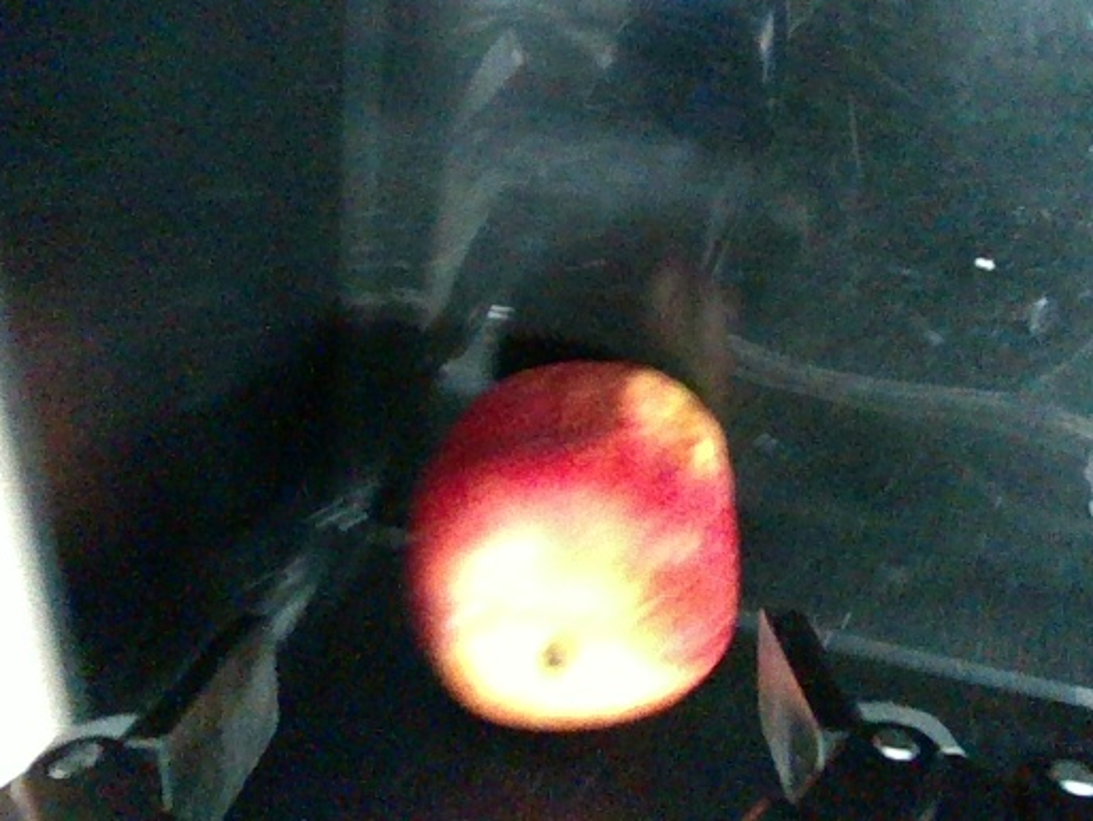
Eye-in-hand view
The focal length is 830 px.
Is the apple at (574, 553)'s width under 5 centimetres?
no
